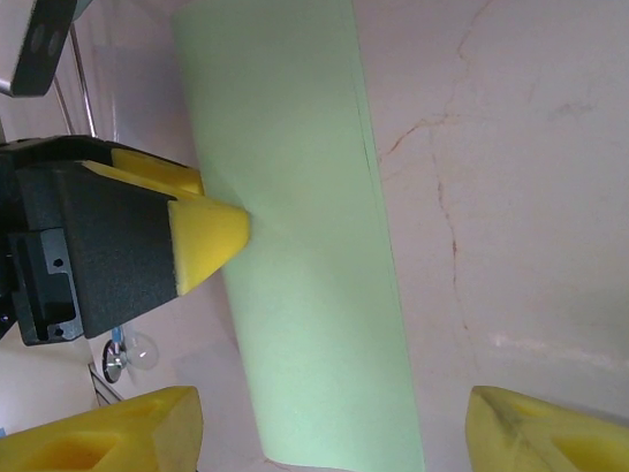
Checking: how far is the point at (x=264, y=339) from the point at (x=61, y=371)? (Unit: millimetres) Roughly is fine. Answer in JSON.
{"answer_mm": 613}
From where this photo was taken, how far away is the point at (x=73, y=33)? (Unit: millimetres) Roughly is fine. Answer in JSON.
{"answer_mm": 348}
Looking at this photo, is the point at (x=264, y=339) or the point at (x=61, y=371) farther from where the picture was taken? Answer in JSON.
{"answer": "point at (x=61, y=371)"}
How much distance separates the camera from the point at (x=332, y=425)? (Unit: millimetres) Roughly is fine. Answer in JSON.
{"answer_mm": 193}
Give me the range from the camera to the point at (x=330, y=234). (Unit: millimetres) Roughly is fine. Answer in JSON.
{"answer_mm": 165}
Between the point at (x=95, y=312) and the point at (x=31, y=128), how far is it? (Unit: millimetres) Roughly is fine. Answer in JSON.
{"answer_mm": 557}
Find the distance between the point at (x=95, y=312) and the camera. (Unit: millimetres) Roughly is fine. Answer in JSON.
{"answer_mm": 156}
